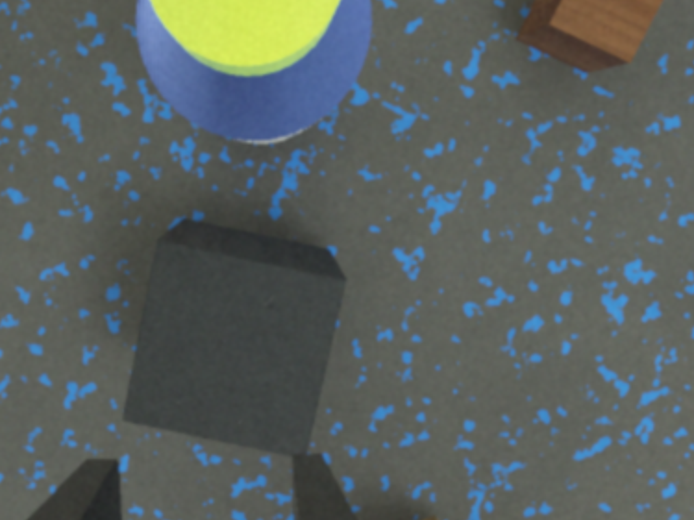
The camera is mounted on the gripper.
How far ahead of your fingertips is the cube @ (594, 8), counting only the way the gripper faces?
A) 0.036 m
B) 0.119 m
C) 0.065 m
B
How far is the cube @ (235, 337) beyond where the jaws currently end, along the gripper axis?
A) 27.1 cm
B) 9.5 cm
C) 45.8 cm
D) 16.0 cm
B
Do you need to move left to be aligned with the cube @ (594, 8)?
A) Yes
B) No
B
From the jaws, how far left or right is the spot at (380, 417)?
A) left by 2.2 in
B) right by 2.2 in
B
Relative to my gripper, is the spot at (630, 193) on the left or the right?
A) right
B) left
A
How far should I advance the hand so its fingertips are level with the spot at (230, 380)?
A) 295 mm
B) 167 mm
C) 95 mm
C
